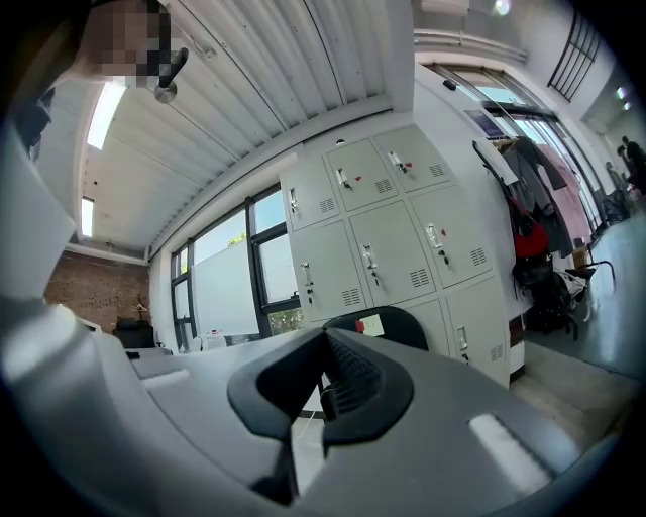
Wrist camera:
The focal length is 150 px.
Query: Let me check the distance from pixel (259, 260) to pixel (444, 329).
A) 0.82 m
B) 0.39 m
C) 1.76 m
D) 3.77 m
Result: C)
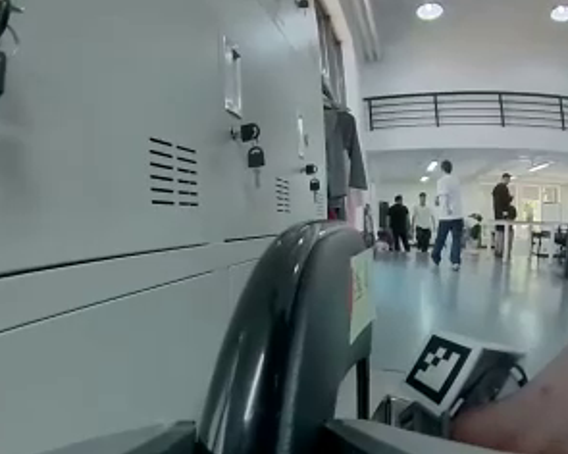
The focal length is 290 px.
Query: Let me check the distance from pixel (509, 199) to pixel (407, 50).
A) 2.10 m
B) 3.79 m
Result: B)
